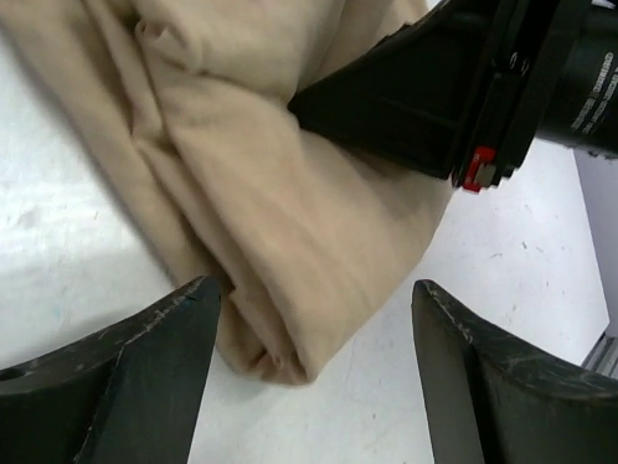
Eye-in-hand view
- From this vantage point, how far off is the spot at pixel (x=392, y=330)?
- 280 millimetres
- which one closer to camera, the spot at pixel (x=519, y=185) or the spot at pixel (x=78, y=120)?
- The spot at pixel (x=78, y=120)
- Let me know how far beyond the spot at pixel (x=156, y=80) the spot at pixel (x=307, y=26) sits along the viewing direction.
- 33 millimetres
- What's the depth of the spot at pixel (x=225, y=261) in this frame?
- 178 millimetres
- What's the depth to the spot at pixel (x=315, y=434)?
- 222 millimetres
